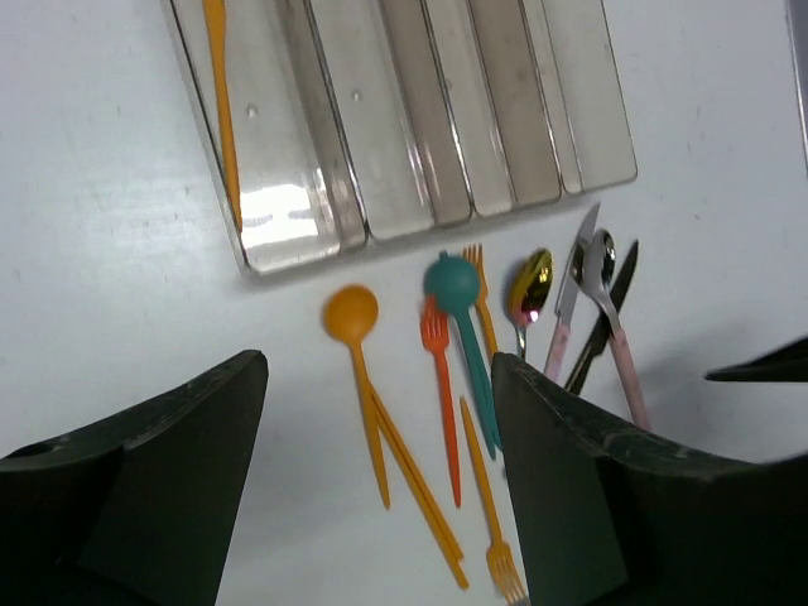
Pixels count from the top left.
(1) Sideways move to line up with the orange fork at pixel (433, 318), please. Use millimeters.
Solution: The horizontal offset in the image from the tool tip to the orange fork at pixel (433, 318) is 35 mm right.
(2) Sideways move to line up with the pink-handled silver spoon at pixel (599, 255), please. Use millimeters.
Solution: The horizontal offset in the image from the tool tip to the pink-handled silver spoon at pixel (599, 255) is 184 mm right.
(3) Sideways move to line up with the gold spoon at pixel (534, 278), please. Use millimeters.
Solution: The horizontal offset in the image from the tool tip to the gold spoon at pixel (534, 278) is 118 mm right.
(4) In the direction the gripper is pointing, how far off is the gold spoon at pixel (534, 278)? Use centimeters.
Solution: In the pointing direction, the distance still to close between the jaws and the gold spoon at pixel (534, 278) is 19 cm.
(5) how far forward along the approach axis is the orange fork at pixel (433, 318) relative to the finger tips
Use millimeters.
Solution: In the pointing direction, the distance still to close between the jaws and the orange fork at pixel (433, 318) is 162 mm.
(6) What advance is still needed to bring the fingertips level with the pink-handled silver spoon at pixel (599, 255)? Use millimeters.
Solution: The pink-handled silver spoon at pixel (599, 255) lies ahead of the gripper tips, along the gripper axis, by 230 mm.
